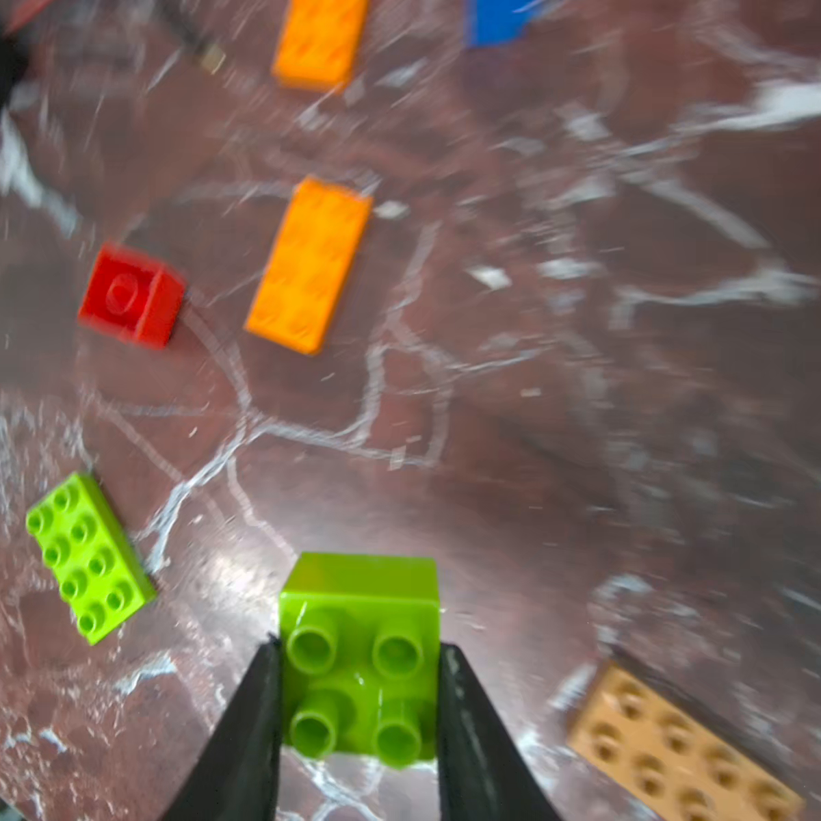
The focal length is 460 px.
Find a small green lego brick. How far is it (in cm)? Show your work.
Location: (360, 605)
Edges: (284, 657), (438, 664)
Size in the image = √((438 - 284)² + (664 - 657)²) = 154 px
Actual size ≈ 2.9 cm
Depth = focal length · actual size / size in the image = 460 · 2.9 / 154 = 8.7 cm
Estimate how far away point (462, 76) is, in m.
0.198
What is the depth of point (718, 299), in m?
0.174
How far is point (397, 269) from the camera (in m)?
0.198
